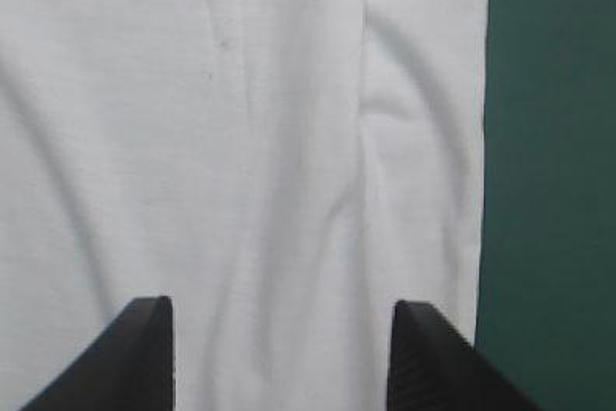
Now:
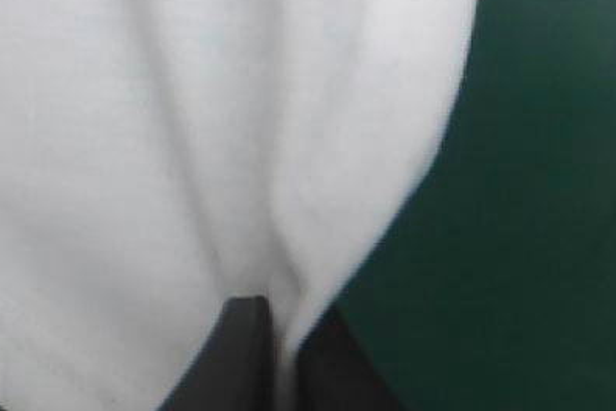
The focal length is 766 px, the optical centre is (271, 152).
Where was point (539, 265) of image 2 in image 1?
out of view
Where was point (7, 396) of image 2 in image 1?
out of view
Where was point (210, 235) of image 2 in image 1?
out of view
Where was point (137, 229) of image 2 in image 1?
out of view
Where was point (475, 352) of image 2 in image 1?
out of view
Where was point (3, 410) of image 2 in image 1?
out of view
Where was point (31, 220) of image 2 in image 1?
out of view
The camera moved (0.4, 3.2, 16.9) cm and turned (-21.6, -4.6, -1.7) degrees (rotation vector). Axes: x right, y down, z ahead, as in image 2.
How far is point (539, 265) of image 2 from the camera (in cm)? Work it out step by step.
In image 1: out of view, so can't triangulate
Depth: about 17.6 cm
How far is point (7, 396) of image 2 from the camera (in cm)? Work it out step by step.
In image 1: out of view, so can't triangulate
Depth: about 20.9 cm
